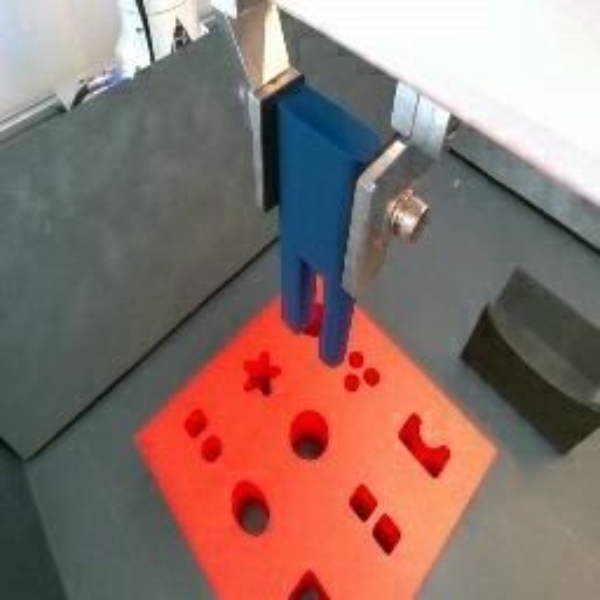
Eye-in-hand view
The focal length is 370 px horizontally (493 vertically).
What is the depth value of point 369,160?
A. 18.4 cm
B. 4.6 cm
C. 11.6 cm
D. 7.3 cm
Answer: C.
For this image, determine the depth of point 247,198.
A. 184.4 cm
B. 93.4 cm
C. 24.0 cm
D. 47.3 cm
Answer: D.
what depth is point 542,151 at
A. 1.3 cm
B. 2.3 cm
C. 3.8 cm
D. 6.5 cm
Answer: D.
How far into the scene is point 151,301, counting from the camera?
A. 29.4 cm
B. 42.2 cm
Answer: B.
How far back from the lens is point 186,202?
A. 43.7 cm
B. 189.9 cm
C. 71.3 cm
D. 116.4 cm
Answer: A.
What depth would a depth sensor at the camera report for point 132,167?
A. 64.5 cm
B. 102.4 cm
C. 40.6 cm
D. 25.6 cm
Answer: C.
